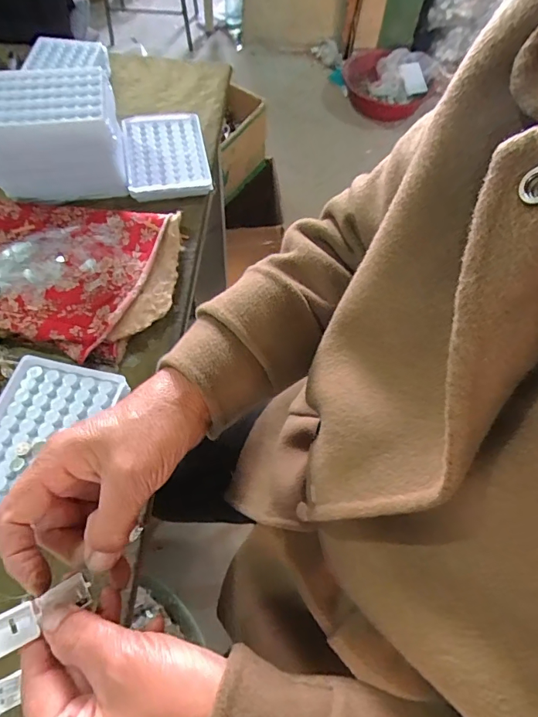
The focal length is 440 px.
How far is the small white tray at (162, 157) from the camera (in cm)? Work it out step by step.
Edge pixels: (124, 158), (208, 158)
Physical size: about 10.0 cm
Size in pixels = 208 - 124 = 84 px
Distance from the camera = focal length * physical size / size in pixels = 440 * 10.0 / 84 = 52.4 cm
